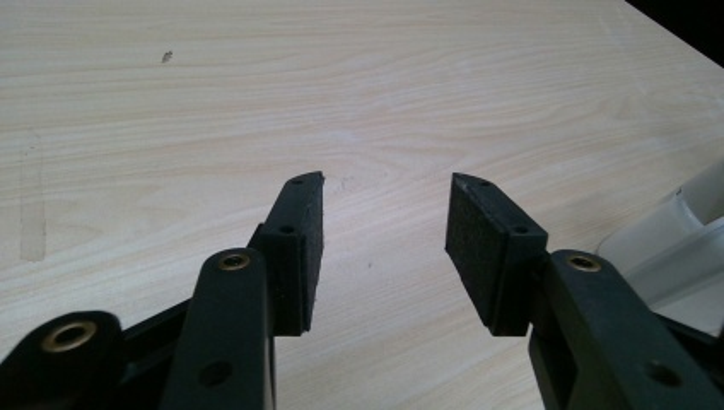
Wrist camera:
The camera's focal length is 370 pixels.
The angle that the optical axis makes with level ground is 52°.
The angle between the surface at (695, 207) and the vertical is 8°.
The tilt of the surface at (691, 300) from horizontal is 83°.
